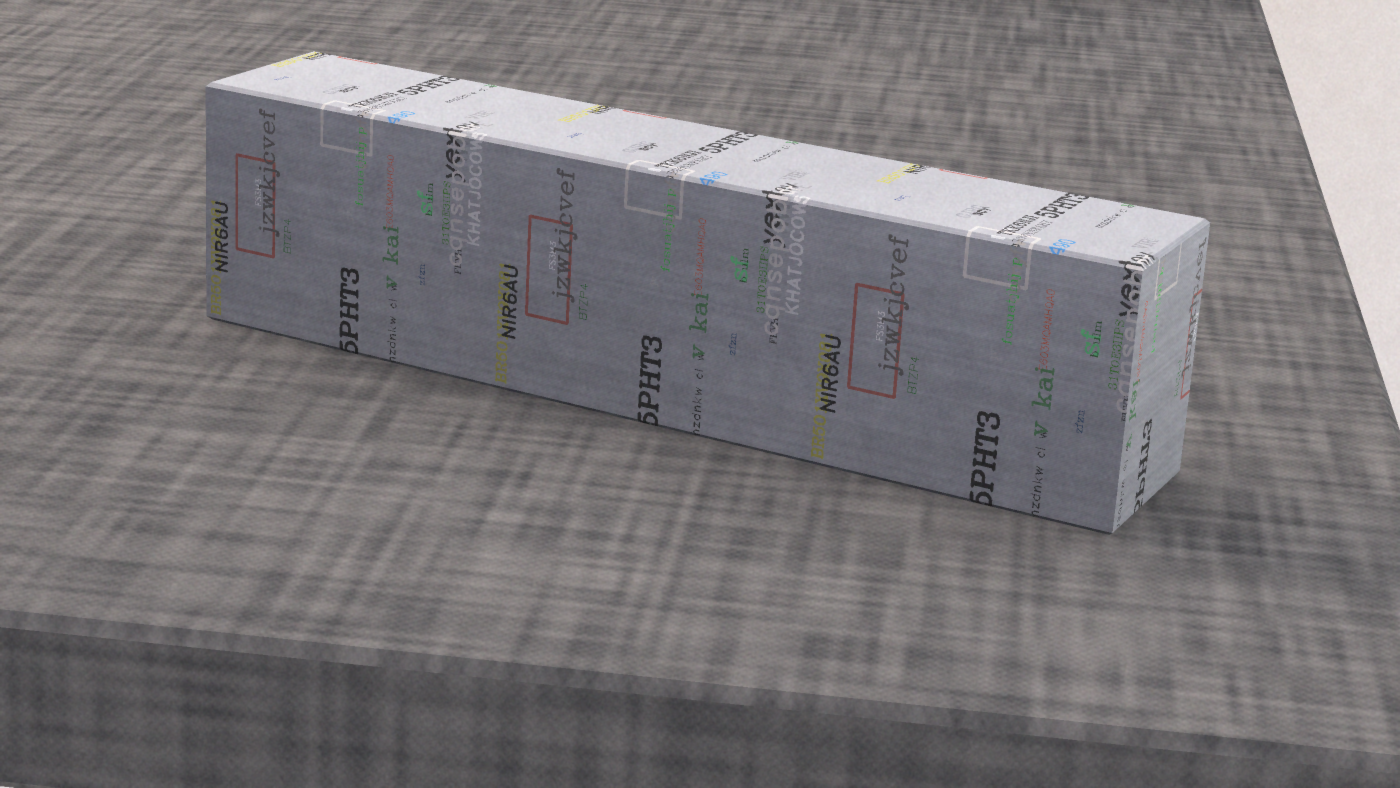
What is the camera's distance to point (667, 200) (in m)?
0.499

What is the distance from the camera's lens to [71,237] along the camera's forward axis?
0.601 m

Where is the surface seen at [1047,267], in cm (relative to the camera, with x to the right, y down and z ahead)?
(5.8, -2.1, 46.8)

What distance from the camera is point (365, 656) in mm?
419

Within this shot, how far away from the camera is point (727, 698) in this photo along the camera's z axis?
41.3 centimetres

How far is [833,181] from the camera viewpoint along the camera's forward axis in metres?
0.498

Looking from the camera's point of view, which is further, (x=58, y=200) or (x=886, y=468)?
(x=58, y=200)

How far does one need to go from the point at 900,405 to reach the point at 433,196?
98 millimetres

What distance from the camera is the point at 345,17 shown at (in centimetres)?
81.5

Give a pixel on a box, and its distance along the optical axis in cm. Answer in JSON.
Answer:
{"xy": [712, 281], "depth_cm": 49.9}

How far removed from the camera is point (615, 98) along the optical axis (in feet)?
2.437

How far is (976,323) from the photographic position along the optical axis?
1.564ft

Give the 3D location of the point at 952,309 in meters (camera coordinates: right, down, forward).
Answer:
(0.043, -0.014, 0.478)

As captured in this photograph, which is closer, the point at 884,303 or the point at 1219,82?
the point at 884,303

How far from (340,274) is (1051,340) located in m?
0.144

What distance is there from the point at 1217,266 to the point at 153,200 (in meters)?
0.238

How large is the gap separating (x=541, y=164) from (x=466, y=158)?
0.63 inches

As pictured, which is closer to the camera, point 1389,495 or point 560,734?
point 560,734
